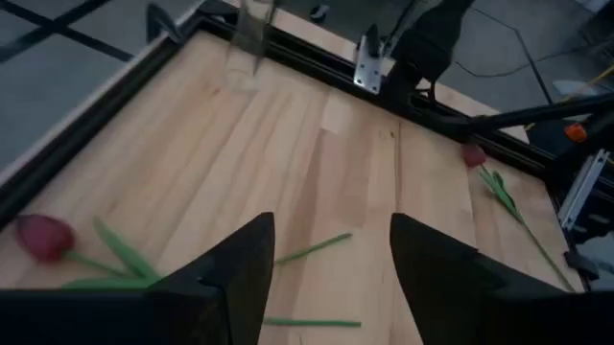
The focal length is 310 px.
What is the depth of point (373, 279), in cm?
37.0
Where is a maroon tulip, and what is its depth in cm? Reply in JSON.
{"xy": [43, 236], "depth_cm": 25.9}
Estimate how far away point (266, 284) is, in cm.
9.2
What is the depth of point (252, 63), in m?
0.458
